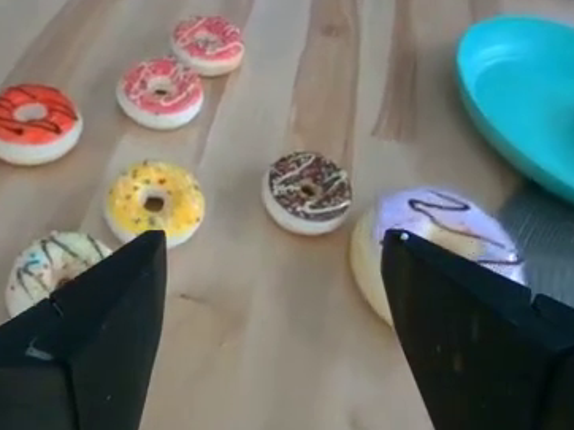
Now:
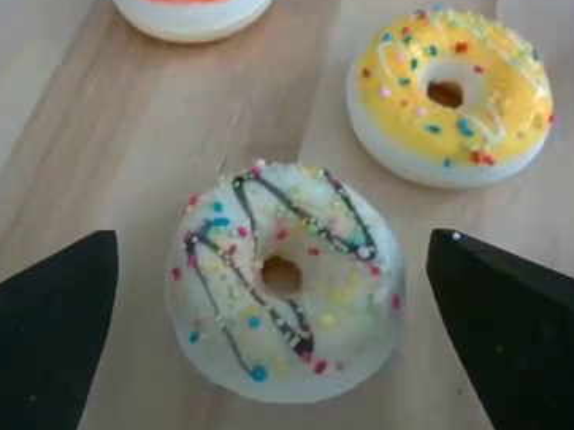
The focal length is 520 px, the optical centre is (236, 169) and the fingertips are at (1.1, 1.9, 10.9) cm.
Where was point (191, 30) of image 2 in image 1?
[24, 158]
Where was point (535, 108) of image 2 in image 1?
[189, 214]
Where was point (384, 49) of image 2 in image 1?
[121, 180]
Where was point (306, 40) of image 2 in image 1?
[93, 167]
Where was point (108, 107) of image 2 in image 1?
out of view
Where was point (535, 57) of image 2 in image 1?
[195, 188]
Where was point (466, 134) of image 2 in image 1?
[151, 224]
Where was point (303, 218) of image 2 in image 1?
[75, 257]
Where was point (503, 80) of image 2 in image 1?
[177, 199]
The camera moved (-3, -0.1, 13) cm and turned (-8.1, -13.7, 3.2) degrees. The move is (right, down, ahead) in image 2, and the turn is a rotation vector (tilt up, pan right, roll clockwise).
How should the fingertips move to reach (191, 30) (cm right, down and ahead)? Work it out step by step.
Same point in image 1: (24, 158)
Lens distortion: small
With the camera's turn undone = (24, 158) rotated by (8.1, 13.7, -3.2) degrees = (155, 94)
Shift in y = 94 - 30 = 64 px
Pixels from centre = 94 - 169 = -75 px
Depth = (focal length × move down - pixels from centre × move ahead) / shift = (520 × (-0.1) - (-75) × 13) / 64 = (-52 - (-975)) / 64 = 923 / 64 = 14.4 cm
Right of the camera = (x - centre x) × depth / focal length = (191 - 236) × 14.4 / 520 = -1.2 cm
Down from the camera = (y - centre y) × depth / focal length = (30 - 169) × 14.4 / 520 = -3.8 cm
From the fingertips = (right, down, depth) - fingertips = (-1.2, -3.8, 14.4) - (1.1, 1.9, 10.9) = (-2.3, -5.7, 3.5) cm
Between the fingers? no
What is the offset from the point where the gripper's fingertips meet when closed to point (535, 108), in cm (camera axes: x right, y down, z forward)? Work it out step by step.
Same point in image 1: (189, 214)
Lens distortion: small
With the camera's turn undone = (189, 214) rotated by (8.1, 13.7, -3.2) degrees = (315, 139)
Shift in x = 315 - 535 = -220 px
Pixels from centre = 315 - 236 = 79 px
Depth = (focal length × move right - pixels from centre × move ahead) / shift = (520 × (-3) - 79 × 13) / (-220) = (-1560 - 1027) / (-220) = -2587 / (-220) = 11.8 cm
Right of the camera = (x - centre x) × depth / focal length = (535 - 236) × 11.8 / 520 = 6.8 cm
Down from the camera = (y - centre y) × depth / focal length = (108 - 169) × 11.8 / 520 = -1.4 cm
From the fingertips = (right, down, depth) - fingertips = (6.8, -1.4, 11.8) - (1.1, 1.9, 10.9) = (5.7, -3.3, 0.9) cm
Between the fingers? no
